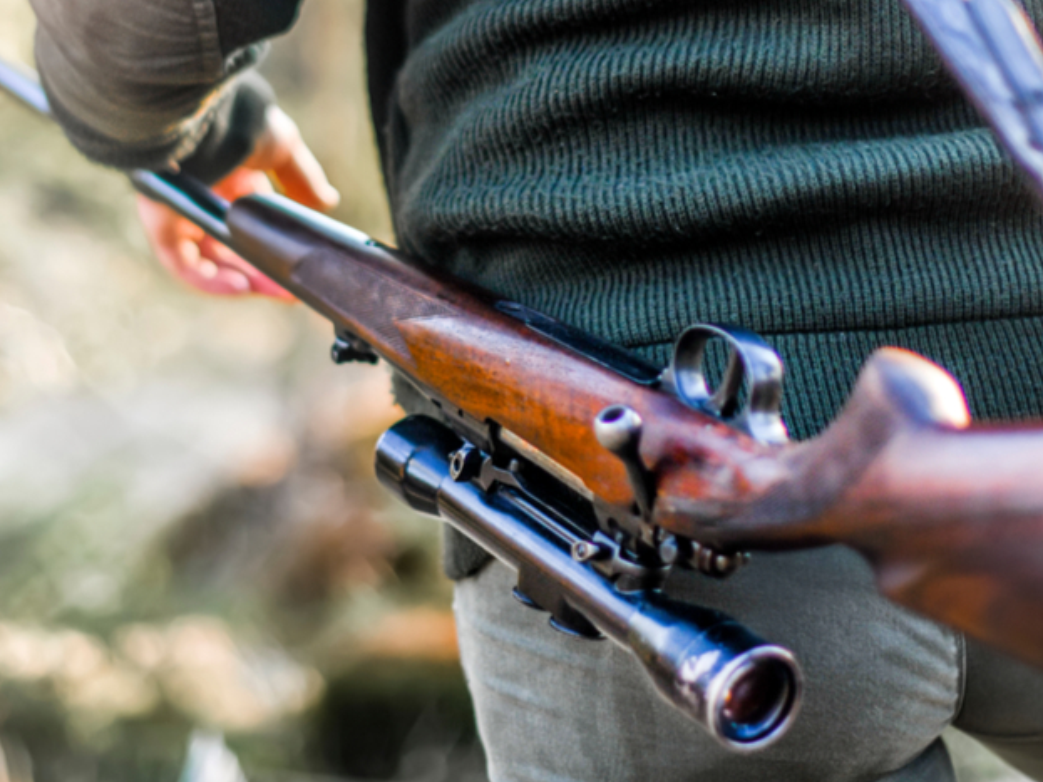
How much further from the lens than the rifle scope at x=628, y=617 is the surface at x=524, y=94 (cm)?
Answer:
13.8
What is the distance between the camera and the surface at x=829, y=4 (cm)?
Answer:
75.4
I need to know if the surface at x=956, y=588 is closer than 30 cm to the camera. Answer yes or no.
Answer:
No.
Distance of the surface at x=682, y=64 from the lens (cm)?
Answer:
75.8
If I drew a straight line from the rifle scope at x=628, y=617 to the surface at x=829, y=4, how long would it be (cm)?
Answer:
33.8
